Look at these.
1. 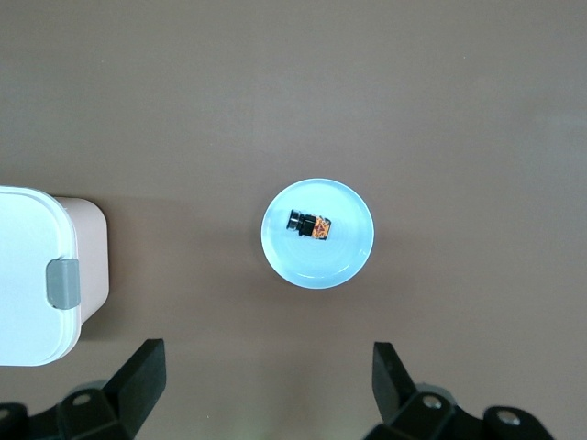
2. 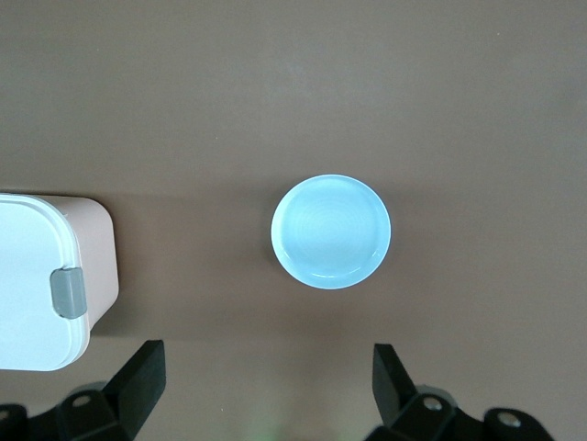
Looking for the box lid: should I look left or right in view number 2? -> left
